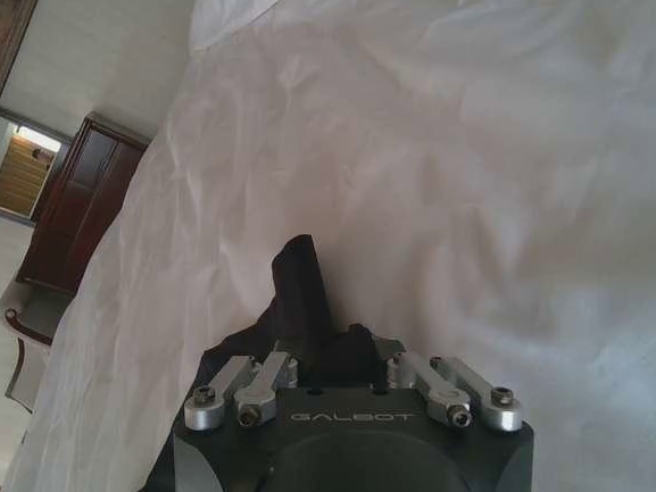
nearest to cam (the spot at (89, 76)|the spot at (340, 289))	the spot at (340, 289)
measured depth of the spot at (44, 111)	2.94m
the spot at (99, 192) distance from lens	2.81m
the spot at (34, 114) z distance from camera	2.93m
